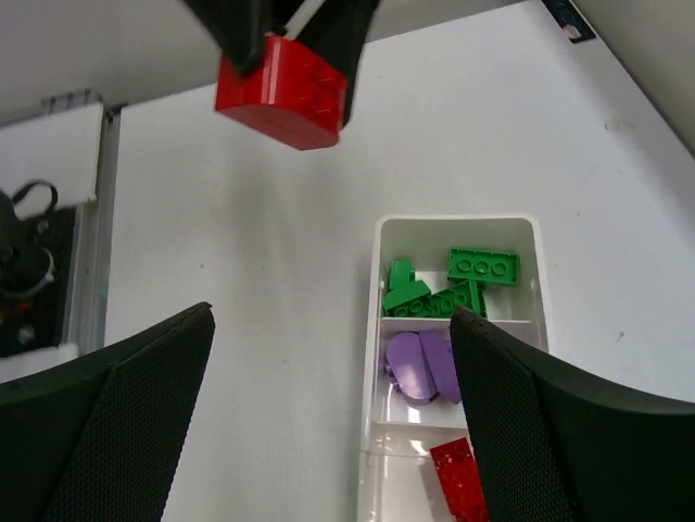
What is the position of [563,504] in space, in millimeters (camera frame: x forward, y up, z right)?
(75, -42, 38)

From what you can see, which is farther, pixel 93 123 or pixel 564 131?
pixel 93 123

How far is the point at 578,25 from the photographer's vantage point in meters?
0.594

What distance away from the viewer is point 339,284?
18.49 inches

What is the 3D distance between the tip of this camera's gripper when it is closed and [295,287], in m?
0.330

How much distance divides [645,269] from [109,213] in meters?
0.643

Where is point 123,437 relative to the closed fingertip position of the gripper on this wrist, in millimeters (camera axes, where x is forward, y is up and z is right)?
(-57, -21, -43)

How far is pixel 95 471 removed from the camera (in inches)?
3.24

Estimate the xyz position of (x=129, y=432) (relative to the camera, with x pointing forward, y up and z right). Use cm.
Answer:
(9.5, -3.7, -4.9)

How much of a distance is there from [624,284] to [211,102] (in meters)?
0.589

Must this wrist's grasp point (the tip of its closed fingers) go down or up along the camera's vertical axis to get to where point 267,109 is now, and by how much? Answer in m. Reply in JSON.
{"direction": "up", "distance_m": 0.088}

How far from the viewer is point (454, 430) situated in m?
0.332

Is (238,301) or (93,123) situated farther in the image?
(93,123)

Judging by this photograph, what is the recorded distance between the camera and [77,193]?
1.913 feet

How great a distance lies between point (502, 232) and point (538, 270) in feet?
0.181

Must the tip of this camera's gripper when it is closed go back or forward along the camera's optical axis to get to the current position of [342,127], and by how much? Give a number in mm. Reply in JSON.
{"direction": "forward", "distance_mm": 90}

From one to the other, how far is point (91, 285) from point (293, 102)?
1.465ft

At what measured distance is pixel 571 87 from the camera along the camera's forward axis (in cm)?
54.6

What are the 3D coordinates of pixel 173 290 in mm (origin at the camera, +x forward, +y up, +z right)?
(497, -28, -205)

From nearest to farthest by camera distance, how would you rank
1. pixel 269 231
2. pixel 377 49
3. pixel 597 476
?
pixel 597 476
pixel 269 231
pixel 377 49

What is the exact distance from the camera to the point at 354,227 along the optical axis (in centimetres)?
49.9

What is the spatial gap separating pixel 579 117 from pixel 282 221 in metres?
0.389

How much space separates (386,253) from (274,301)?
143mm

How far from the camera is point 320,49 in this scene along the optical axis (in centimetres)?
25.2

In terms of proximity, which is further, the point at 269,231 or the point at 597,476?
the point at 269,231

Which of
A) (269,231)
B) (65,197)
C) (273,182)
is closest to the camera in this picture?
(269,231)

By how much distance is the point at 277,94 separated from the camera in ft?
0.616
